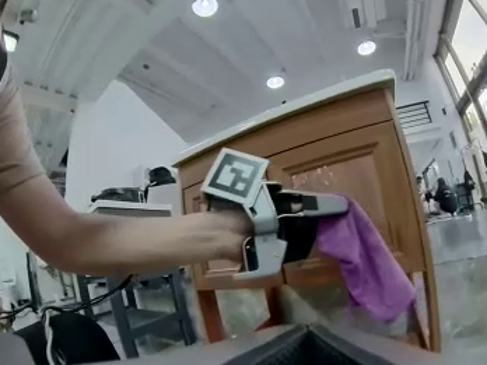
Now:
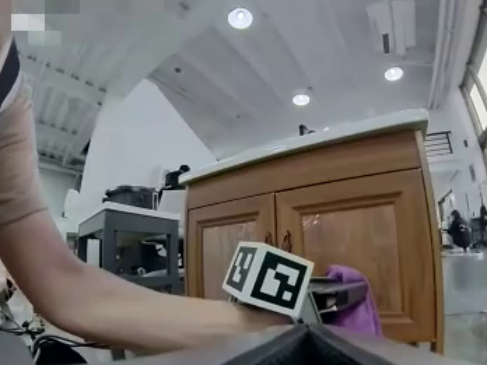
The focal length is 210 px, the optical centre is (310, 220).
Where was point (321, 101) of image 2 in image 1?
[294, 80]
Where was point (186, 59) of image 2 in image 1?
[154, 54]
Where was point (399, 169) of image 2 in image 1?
[373, 123]
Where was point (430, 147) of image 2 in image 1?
[409, 117]
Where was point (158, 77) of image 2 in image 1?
[128, 76]
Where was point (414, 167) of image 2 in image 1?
[387, 119]
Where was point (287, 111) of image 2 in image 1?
[262, 94]
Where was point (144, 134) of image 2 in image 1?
[121, 136]
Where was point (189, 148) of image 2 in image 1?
[167, 144]
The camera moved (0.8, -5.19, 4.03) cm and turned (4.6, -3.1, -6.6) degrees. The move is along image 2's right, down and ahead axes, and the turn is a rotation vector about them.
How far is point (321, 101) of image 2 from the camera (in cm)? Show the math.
In image 1: (294, 80)
Lens distortion: too large to triangulate
Depth by eye ≈ 672.9 cm
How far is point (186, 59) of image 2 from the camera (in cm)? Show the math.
In image 1: (154, 54)
Lens distortion: too large to triangulate
Depth by eye ≈ 458.9 cm
